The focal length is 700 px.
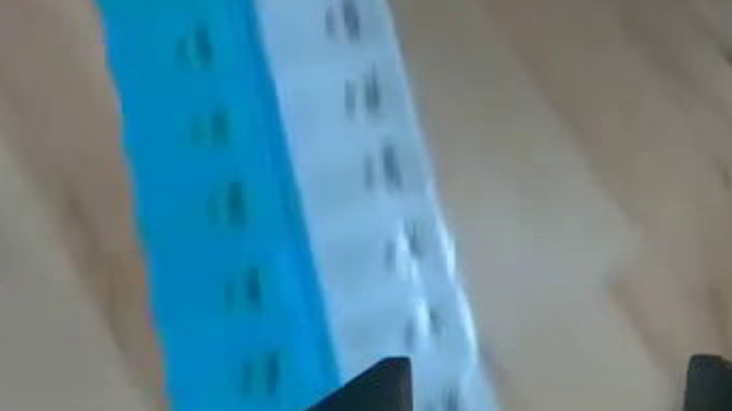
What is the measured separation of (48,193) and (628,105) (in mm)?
219

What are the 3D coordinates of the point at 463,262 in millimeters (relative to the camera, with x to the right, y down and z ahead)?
(37, 21, 254)

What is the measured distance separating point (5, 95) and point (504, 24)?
187 millimetres

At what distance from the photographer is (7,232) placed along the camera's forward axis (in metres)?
0.261

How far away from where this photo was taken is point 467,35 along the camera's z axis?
0.927 ft

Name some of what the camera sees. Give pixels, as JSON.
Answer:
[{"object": "pill strip", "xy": [279, 174]}]

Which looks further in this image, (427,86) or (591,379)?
(427,86)

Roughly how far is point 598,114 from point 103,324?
0.649ft

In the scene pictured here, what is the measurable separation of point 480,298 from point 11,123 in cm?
17.9

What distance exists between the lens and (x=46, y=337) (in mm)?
249

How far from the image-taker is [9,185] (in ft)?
0.872

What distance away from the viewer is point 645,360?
0.240 m

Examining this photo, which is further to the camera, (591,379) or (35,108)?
(35,108)

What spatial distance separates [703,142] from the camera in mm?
266

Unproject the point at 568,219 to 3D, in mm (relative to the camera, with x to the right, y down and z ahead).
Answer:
(78, 5, 258)

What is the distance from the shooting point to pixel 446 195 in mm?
261

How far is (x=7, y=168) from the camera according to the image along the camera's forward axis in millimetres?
268
